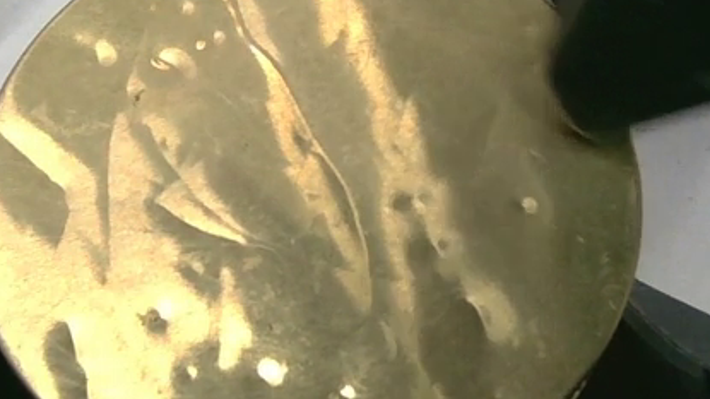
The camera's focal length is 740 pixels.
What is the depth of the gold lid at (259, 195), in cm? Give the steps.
Actual size ≈ 7.9 cm
Endpoints: (19, 60), (585, 380)
Size in the image = √((585 - 19)² + (380 - 60)²) = 650 px
Distance from the camera = focal length × actual size / size in the image = 740 × 7.9 / 650 = 9.0 cm
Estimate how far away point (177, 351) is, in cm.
7.9
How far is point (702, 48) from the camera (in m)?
0.076
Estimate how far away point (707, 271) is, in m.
0.154
